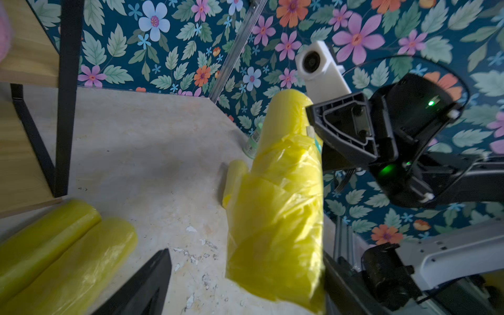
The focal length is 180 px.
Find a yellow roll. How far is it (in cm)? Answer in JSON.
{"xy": [65, 289], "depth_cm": 15.8}
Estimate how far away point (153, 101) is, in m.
0.540
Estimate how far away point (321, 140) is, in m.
0.132
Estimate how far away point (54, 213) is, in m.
0.200
